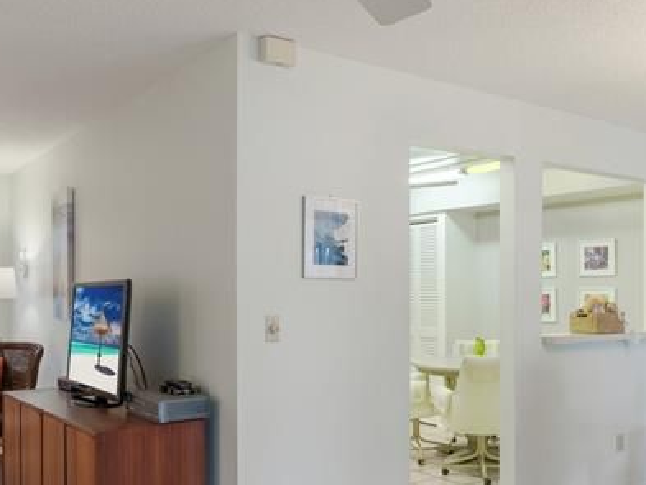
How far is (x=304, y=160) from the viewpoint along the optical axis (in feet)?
11.3

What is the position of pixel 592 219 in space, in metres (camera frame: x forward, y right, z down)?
(6.67, 2.42, -0.20)

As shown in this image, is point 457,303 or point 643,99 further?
point 457,303

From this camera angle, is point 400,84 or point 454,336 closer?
point 400,84

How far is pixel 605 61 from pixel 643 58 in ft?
0.54

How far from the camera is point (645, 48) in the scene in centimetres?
326

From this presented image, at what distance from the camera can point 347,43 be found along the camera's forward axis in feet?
11.1

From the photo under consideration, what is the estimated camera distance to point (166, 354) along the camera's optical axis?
12.7ft

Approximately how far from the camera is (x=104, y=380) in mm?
3778

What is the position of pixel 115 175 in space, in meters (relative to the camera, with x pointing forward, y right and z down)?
(4.63, -1.18, -0.38)

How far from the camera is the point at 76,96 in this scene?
4.41 meters

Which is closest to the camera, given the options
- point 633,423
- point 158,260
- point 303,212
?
point 303,212

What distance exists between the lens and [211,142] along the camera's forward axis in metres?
3.48

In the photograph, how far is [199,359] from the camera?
3.55 meters

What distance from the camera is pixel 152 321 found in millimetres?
4049

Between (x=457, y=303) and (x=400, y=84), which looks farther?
(x=457, y=303)

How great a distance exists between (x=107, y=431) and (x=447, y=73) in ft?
7.38

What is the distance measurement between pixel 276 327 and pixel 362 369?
1.63 ft

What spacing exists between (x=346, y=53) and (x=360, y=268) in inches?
38.3

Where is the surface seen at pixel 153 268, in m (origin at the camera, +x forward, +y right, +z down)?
(4.07, -0.86, 0.15)

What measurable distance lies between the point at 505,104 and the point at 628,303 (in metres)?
3.07

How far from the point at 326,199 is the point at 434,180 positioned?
3.88 m

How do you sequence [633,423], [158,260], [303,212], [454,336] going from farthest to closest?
1. [454,336]
2. [633,423]
3. [158,260]
4. [303,212]
